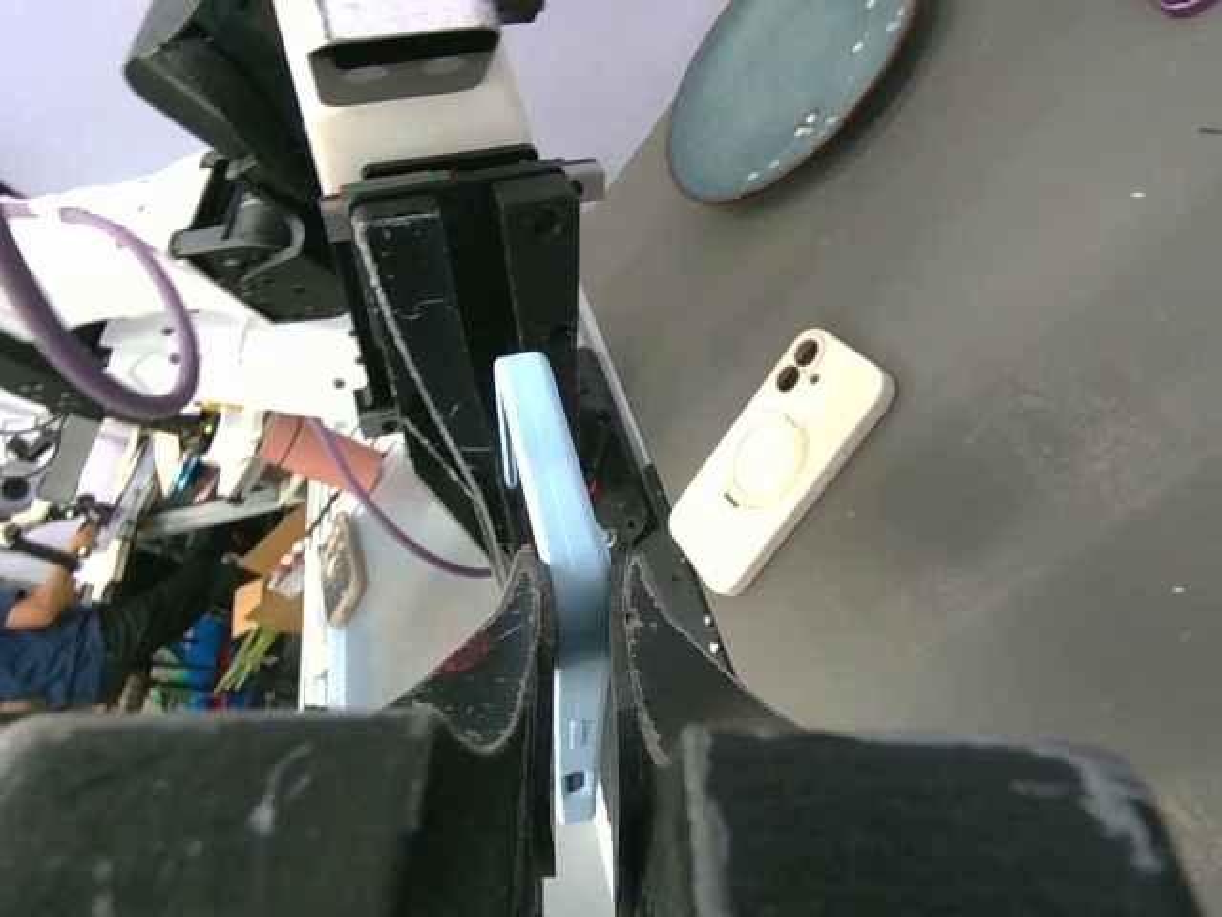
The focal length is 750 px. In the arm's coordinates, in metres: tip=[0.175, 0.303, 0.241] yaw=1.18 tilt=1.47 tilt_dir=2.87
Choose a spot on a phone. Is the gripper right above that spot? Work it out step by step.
Phone: pixel (825, 396)
Spot straight below the gripper: (592, 566)
Offset right in the image ≈ -0.059 m, after correcting for the viewing angle (in raw pixels, the point is right of the landing spot)
Offset up in the image ≈ 0.179 m
Image right, in the arm's axes = (cos(yaw), sin(yaw)) = (cos(1.18), sin(1.18)) = (0.381, 0.925)
Image up, in the arm's axes = (-sin(yaw), cos(yaw)) = (-0.925, 0.381)
Move = offset right × image right + offset up × image up = -0.059 × (0.381, 0.925) + 0.179 × (-0.925, 0.381) = (-0.188, 0.014) m
New position = tip + move = (0.175, 0.303) + (-0.188, 0.014) = (-0.013, 0.317) m
Length of the move = √((-0.188)² + 0.014²) = 0.189 m
Lined up (within 0.02 m)? 0.189 ≥ 0.02, so no
